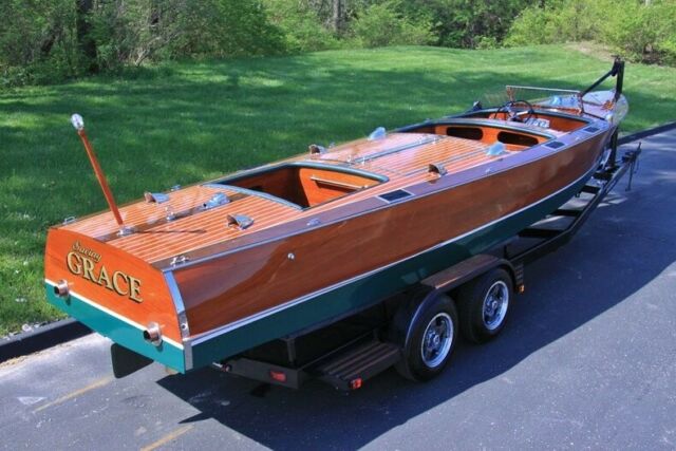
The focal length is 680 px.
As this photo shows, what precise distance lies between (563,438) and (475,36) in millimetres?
40932

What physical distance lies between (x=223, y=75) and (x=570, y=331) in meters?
12.3

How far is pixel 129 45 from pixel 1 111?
5.79 meters

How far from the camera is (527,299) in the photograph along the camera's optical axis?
5738 millimetres

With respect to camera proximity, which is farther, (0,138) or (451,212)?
(0,138)

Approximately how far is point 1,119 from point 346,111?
5653mm

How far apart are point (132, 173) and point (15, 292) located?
3034 millimetres

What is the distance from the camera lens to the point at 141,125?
1052cm

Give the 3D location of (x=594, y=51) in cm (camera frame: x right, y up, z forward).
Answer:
(890, 605, 2358)

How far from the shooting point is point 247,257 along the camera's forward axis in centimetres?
350

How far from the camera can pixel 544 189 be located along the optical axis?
5.69m

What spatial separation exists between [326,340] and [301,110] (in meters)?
8.61

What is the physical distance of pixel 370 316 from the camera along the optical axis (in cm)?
436

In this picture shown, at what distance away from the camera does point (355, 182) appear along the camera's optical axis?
4930 millimetres

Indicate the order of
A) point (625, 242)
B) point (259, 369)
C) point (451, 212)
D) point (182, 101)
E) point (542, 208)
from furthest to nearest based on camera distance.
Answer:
point (182, 101) > point (625, 242) > point (542, 208) > point (451, 212) > point (259, 369)

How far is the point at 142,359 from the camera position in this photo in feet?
12.9

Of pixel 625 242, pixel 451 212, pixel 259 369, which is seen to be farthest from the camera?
pixel 625 242

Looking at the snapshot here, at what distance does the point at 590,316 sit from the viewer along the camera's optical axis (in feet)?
17.8

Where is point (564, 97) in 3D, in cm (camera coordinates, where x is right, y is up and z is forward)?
(272, 153, 815)

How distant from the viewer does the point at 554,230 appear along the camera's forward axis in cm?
622

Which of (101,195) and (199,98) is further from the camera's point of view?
(199,98)

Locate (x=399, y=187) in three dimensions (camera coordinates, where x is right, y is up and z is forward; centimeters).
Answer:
(41, 25, 452)

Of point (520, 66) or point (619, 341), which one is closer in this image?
point (619, 341)
